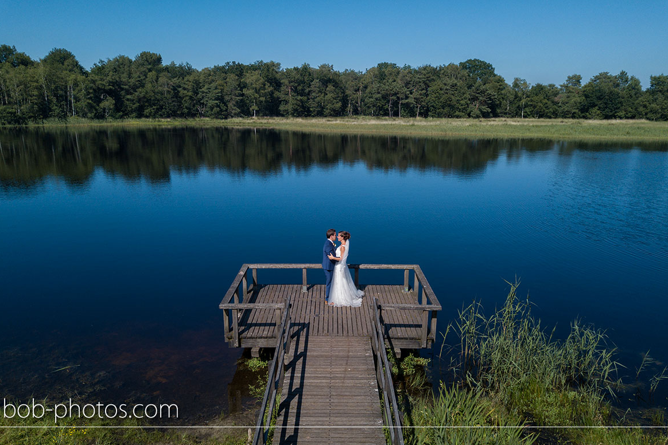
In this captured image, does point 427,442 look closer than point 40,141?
Yes

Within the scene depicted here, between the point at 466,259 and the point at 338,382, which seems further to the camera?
the point at 466,259

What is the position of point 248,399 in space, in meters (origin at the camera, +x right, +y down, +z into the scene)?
(-2.13, 4.39, 10.49)

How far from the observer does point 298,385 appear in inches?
370

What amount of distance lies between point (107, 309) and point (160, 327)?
2.60 meters

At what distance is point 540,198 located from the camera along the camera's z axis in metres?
31.8

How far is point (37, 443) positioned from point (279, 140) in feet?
211

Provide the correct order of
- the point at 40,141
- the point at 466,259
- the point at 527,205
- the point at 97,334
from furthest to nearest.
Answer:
the point at 40,141 > the point at 527,205 > the point at 466,259 > the point at 97,334

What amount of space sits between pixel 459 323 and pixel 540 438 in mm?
5418

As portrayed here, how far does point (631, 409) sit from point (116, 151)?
58560 mm

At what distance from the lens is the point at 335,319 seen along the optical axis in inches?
477

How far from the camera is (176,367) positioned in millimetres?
11760

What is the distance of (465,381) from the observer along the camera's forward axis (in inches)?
449

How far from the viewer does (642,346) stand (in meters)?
13.0

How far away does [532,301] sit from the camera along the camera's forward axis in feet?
51.8

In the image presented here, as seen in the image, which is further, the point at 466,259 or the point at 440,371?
the point at 466,259

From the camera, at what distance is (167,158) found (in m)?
49.8

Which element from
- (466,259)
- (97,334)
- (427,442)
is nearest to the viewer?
(427,442)

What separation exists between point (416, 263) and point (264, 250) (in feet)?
23.9

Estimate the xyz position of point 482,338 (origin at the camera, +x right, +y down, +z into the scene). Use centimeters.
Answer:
(459, 358, 1304)

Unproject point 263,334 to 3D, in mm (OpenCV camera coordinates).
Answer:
(-1901, 3012, 11426)

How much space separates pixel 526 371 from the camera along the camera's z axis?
35.2 ft

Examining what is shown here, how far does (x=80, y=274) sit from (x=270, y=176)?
23.9 m
